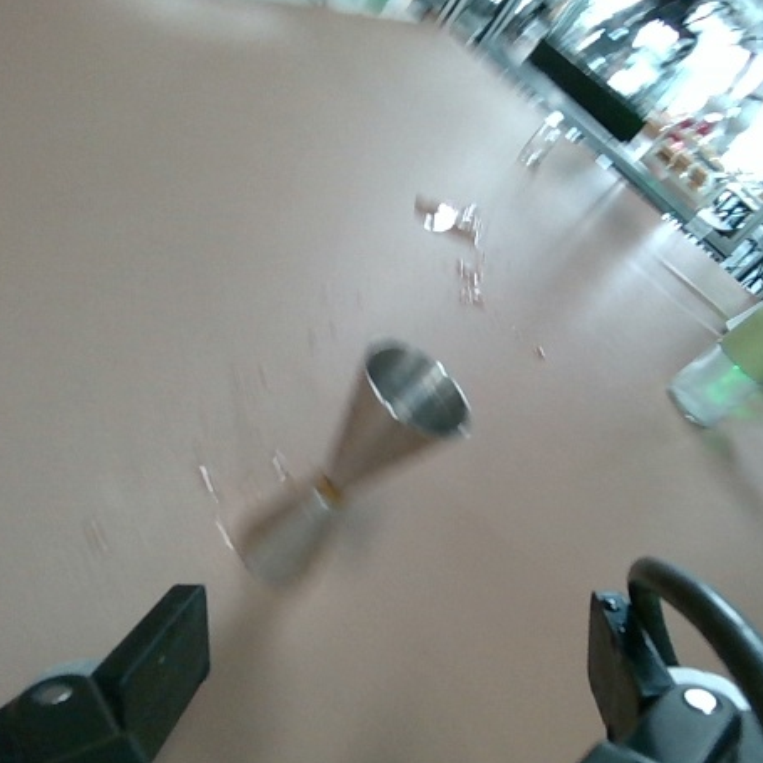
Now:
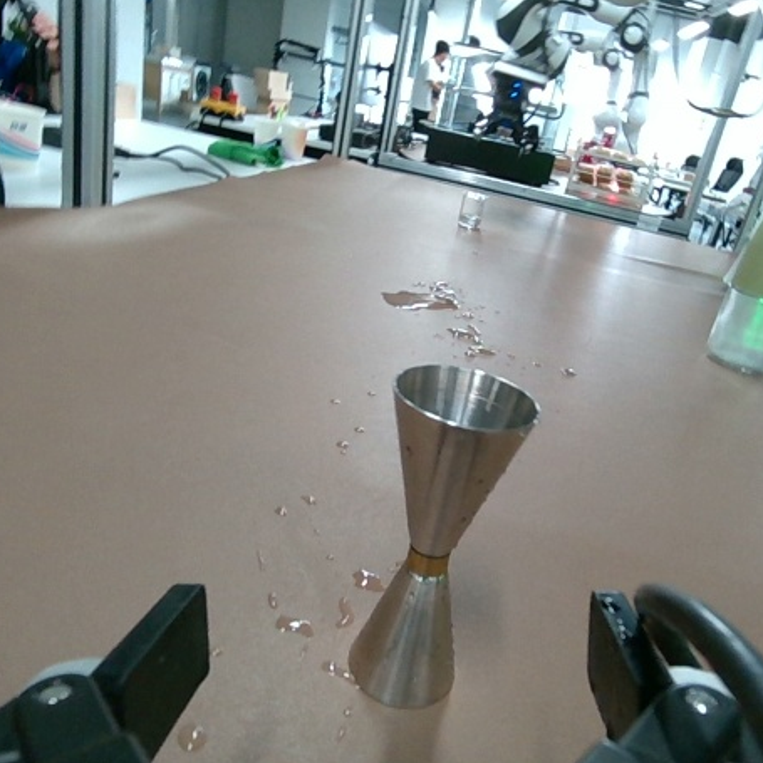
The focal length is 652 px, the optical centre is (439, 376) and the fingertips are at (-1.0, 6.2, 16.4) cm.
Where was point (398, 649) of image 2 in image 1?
[279, 540]
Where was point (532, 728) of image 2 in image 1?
[361, 644]
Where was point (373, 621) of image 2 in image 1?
[269, 510]
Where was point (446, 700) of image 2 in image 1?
[305, 592]
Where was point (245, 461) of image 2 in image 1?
[223, 314]
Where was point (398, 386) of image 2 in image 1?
[368, 357]
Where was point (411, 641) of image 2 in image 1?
[293, 537]
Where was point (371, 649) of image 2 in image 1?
[258, 529]
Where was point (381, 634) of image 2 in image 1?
[271, 523]
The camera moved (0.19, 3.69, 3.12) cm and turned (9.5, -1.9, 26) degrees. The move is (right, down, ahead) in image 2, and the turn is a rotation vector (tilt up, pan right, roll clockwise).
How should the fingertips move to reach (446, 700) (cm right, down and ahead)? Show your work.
Match in image 1: (305, 592)
Lens distortion: small
With the camera's turn undone = (305, 592) rotated by (-9.5, 1.9, -26) degrees = (458, 752)
Parallax in y = 752 - 700 = 52 px
Pixels from centre = 752 - 376 = 376 px
Depth = (focal length · move down - pixels from centre · move ahead) / parallax = (652 · 3.69 - 376 · 3.12) / 52 = (2405.88 - 1173.12) / 52 = 1232.76 / 52 = 23.7 cm
Right of the camera = (x - centre x) · depth / focal length = (446 - 439) · 23.7 / 652 = 0.3 cm
Down from the camera = (y - centre y) · depth / focal length = (700 - 376) · 23.7 / 652 = 11.8 cm
Offset = (right, down, depth) - fingertips = (0.3, 11.8, 23.7) - (-1.0, 6.2, 16.4) = (1.3, 5.6, 7.3) cm
Between the fingers? no
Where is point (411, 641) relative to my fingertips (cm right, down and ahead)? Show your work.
Match in image 1: (293, 537)
Lens distortion: small
With the camera's turn undone = (293, 537) rotated by (-9.5, 1.9, -26) degrees = (421, 700)
Parallax in y = 700 - 641 = 59 px
Pixels from centre = 700 - 376 = 324 px
Depth = (focal length · move down - pixels from centre · move ahead) / parallax = (652 · 3.69 - 324 · 3.12) / 59 = (2405.88 - 1010.88) / 59 = 1395 / 59 = 23.6 cm
Right of the camera = (x - centre x) · depth / focal length = (411 - 439) · 23.6 / 652 = -1.0 cm
Down from the camera = (y - centre y) · depth / focal length = (641 - 376) · 23.6 / 652 = 9.6 cm
Offset = (right, down, depth) - fingertips = (-1.0, 9.6, 23.6) - (-1.0, 6.2, 16.4) = (0.0, 3.4, 7.2) cm
Between the fingers? no
